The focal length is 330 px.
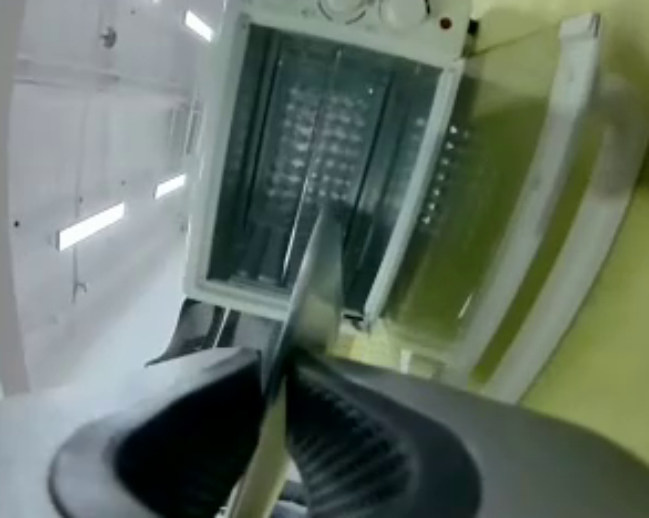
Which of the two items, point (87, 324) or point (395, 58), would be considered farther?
point (87, 324)

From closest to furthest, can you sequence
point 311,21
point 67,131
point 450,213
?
point 311,21, point 450,213, point 67,131

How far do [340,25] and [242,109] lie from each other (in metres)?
0.139

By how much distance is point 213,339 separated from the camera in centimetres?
90.6

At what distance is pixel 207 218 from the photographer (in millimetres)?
363

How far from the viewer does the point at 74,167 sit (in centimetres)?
288.9

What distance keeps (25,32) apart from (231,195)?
3.099 metres

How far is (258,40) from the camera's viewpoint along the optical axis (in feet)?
0.976

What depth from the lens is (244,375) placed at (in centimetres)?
9.7

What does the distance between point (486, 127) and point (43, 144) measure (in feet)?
11.735

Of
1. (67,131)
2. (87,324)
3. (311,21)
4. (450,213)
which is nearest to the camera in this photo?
(311,21)

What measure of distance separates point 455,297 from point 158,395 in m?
0.279

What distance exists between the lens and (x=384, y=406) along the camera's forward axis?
8.1 centimetres

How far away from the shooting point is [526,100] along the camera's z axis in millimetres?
226

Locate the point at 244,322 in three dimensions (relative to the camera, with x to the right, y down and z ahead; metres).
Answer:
(-0.234, 0.193, 0.991)

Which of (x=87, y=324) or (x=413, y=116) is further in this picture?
(x=87, y=324)

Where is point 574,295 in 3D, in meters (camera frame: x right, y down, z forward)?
(0.130, 0.023, 0.160)

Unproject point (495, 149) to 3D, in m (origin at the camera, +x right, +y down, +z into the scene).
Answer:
(0.149, -0.089, 0.267)

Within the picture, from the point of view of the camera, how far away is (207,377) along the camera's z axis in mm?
86

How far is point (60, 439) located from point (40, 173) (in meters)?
3.657

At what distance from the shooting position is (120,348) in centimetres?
324.8

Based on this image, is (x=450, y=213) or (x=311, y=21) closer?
(x=311, y=21)

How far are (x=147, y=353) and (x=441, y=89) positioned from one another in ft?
12.672
